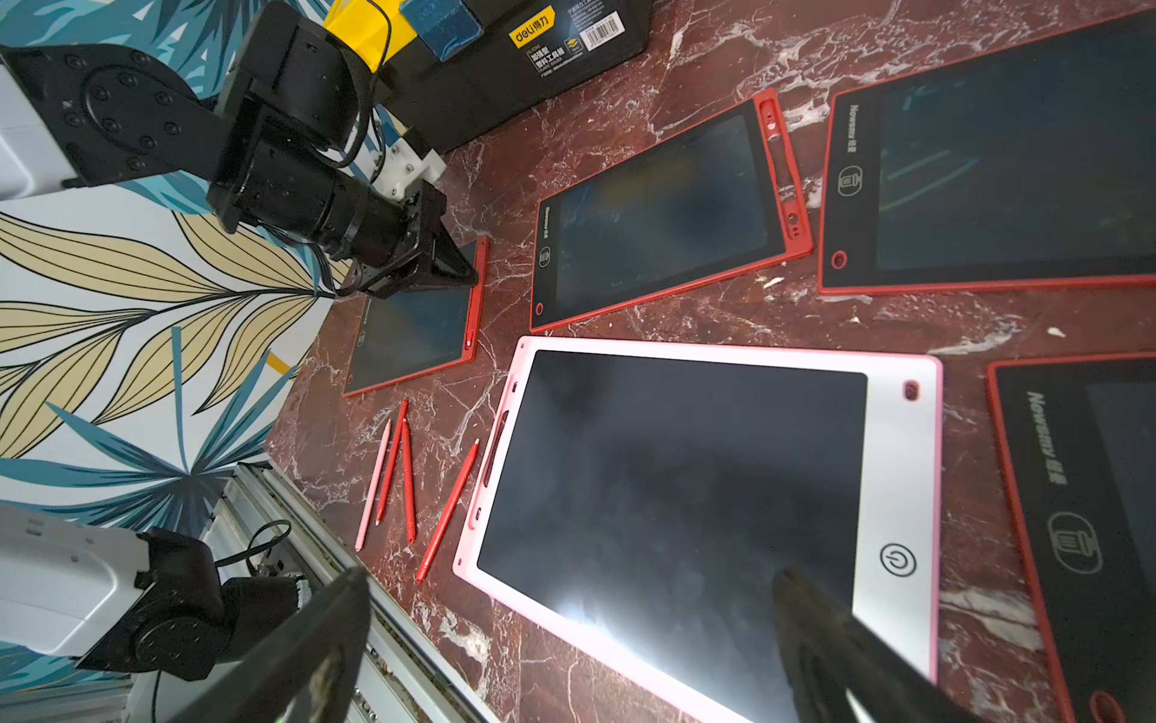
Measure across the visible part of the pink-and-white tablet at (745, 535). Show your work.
True span: about 28.9 cm
Endpoints: (467, 521), (938, 545)
Span in the image = sqrt((938 - 467)^2 + (545 - 521)^2) = 472 px
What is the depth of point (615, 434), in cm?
28.4
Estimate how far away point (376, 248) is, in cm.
32.9
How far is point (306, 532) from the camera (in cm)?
45.5
